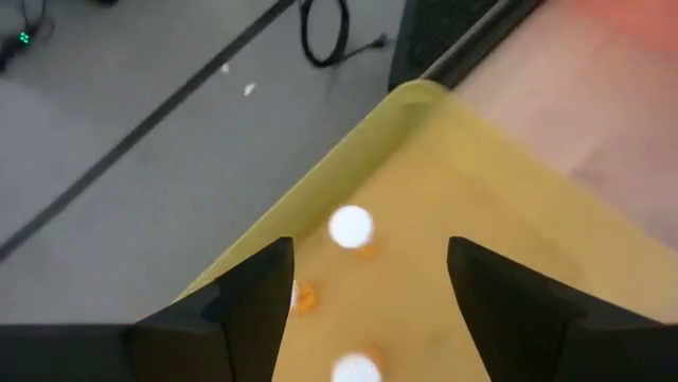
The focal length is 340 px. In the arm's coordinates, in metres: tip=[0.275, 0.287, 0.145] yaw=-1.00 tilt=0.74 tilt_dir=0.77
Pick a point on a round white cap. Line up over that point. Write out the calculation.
Round white cap: pixel (352, 226)
Going straight down, the gripper lands at: (394, 296)
Error right in the picture ~ -0.021 m
Error up in the picture ~ 0.035 m
Picture right, in the arm's axes = (cos(yaw), sin(yaw)) = (cos(-1.00), sin(-1.00)) = (0.540, -0.841)
Picture up, in the arm's axes = (-sin(yaw), cos(yaw)) = (0.841, 0.540)
Move = error right * picture right + error up * picture up = -0.021 * (0.540, -0.841) + 0.035 * (0.841, 0.540) = (0.018, 0.037) m
Goal = tip + move = (0.275, 0.287) + (0.018, 0.037) = (0.293, 0.324) m
Length of the move = sqrt(0.018**2 + 0.037**2) = 0.041 m
Lined up already (within 0.02 m)? 0.041 >= 0.02, so no
